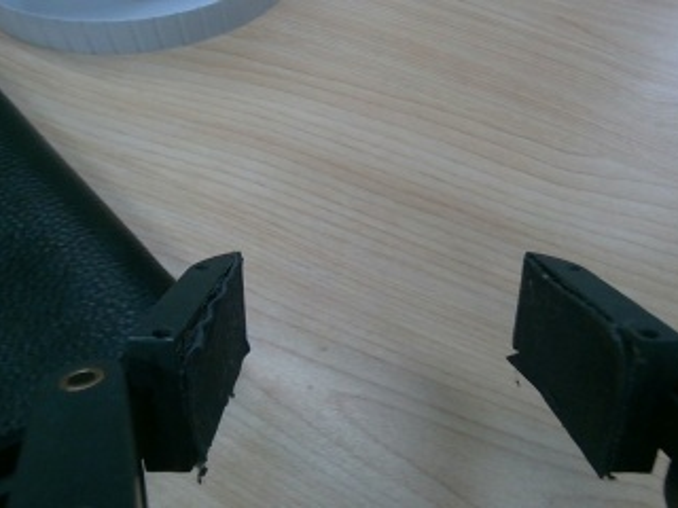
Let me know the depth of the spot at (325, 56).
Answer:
Approx. 210 mm
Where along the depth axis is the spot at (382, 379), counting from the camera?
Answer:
Approx. 131 mm
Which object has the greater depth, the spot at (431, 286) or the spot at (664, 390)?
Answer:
The spot at (431, 286)
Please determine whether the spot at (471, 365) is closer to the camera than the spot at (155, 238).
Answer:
Yep
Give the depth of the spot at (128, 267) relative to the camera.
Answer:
Approx. 129 mm
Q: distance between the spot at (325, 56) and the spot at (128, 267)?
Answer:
Approx. 135 mm
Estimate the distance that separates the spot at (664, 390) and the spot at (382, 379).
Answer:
Approx. 74 mm
